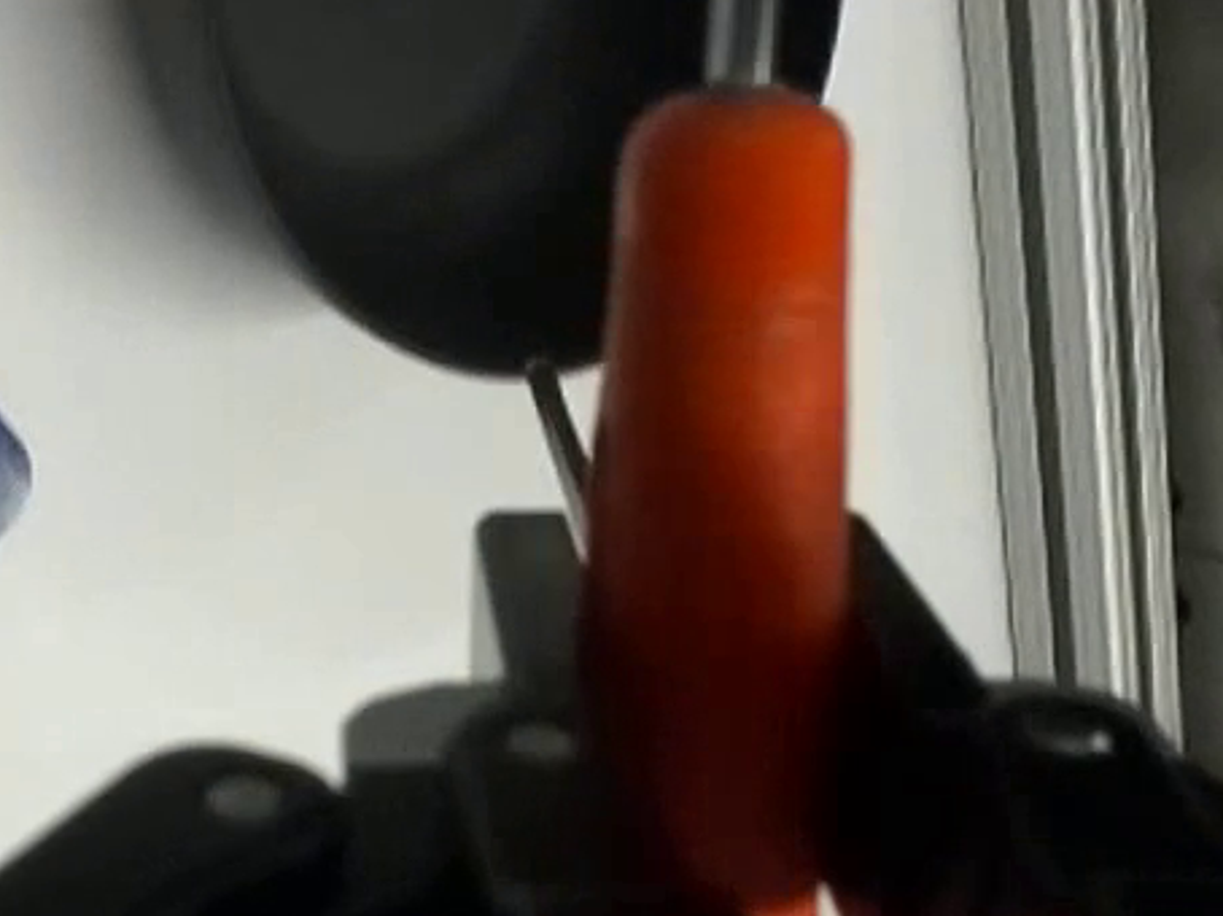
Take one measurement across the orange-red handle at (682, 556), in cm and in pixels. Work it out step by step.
Actual size ≈ 1.9 cm
Edges: (590, 551), (848, 566)
Size in pixels = sqrt((848 - 590)^2 + (566 - 551)^2) = 258 px
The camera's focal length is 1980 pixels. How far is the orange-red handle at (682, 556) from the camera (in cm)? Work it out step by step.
Depth = focal length * actual size / size in pixels = 1980 * 1.9 / 258 = 14.6 cm
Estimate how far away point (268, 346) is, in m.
0.45
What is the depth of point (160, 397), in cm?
43.9
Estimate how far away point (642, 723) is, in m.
0.14
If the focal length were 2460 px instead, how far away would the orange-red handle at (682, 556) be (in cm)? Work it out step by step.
Depth = focal length * actual size / size in pixels = 2460 * 1.9 / 258 = 18.1 cm
